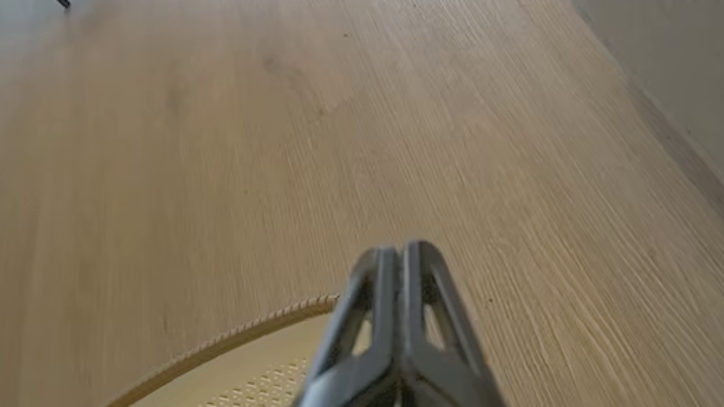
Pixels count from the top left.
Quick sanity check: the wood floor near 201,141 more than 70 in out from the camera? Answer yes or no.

no

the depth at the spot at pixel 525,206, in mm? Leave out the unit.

597

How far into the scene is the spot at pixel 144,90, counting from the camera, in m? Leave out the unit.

1.050

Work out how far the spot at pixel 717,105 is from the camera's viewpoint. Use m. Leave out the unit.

0.326

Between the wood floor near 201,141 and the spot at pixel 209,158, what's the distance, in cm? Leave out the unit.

4.2

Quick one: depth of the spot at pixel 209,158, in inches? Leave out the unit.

34.6

